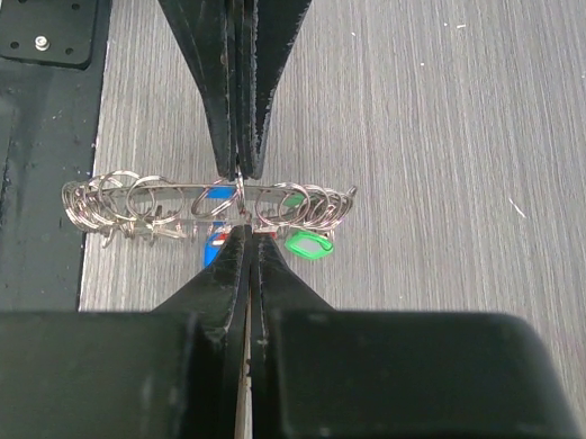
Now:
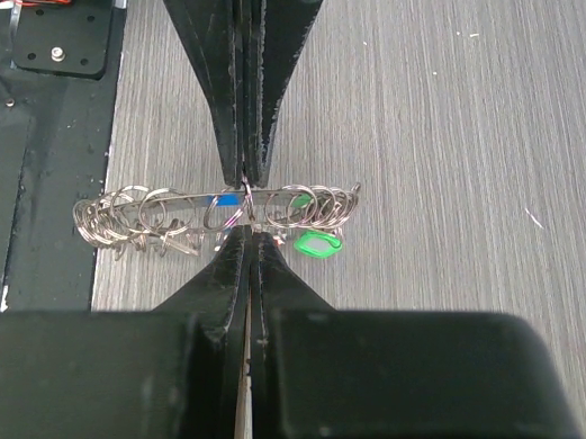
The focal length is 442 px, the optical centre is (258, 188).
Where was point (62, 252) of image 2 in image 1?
[49, 245]
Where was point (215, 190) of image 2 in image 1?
[205, 182]
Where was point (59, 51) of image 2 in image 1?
[43, 40]
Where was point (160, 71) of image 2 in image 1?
[147, 61]
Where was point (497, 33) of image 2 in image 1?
[484, 24]
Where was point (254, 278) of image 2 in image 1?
on the gripper
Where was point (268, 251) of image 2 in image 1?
on the gripper
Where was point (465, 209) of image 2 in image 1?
[450, 200]
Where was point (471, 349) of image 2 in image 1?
on the gripper
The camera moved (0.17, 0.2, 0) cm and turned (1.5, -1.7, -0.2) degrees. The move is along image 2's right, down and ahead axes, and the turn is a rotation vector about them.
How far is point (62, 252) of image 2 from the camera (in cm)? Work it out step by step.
In image 1: (49, 245)
Lens distortion: small
Corrected for the turn = (49, 245) rotated by (-1.5, 1.7, 0.2) degrees = (64, 255)
Parallax in y = 255 - 252 = 3 px, too small to triangulate
Estimated depth ≈ 32.1 cm
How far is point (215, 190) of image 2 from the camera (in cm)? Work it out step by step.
In image 1: (205, 182)
Lens distortion: small
Corrected for the turn = (205, 182) rotated by (-1.5, 1.7, 0.2) degrees = (218, 193)
Parallax in x = 218 - 215 = 3 px, too small to triangulate
Estimated depth ≈ 35.2 cm
